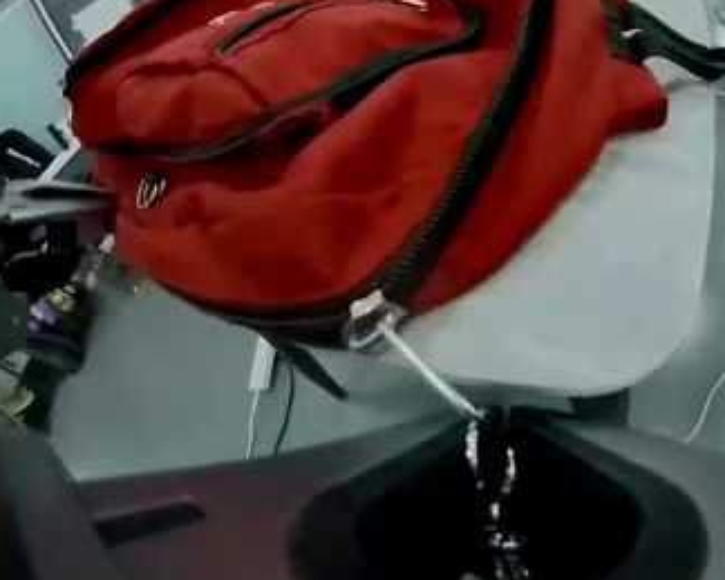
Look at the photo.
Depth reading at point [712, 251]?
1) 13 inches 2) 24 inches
2) 24 inches
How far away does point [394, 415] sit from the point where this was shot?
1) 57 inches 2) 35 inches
2) 35 inches
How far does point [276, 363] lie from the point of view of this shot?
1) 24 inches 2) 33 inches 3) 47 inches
3) 47 inches
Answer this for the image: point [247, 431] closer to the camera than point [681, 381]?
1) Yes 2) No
2) No
